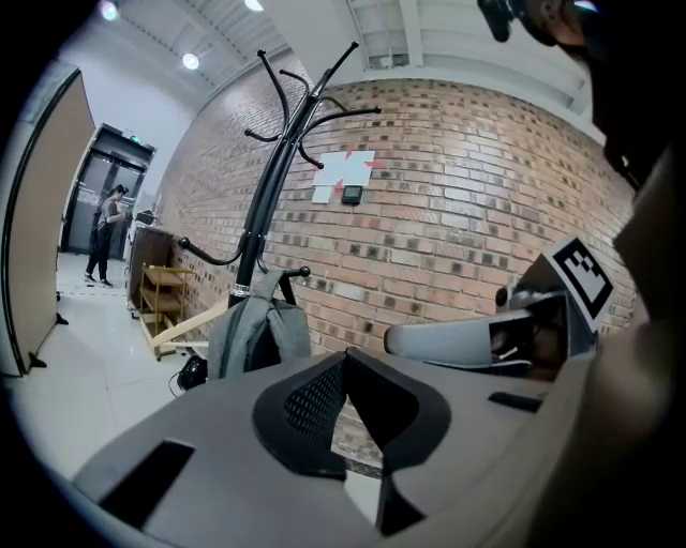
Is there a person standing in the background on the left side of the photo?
Yes, a person is standing in the background on the left.
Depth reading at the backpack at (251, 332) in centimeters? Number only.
20.1
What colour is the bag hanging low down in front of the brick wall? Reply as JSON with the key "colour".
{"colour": "grey"}
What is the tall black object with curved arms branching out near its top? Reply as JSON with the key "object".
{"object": "coat rack"}
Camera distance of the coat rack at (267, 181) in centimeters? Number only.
29.1
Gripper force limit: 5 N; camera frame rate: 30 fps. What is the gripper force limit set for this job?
5 N
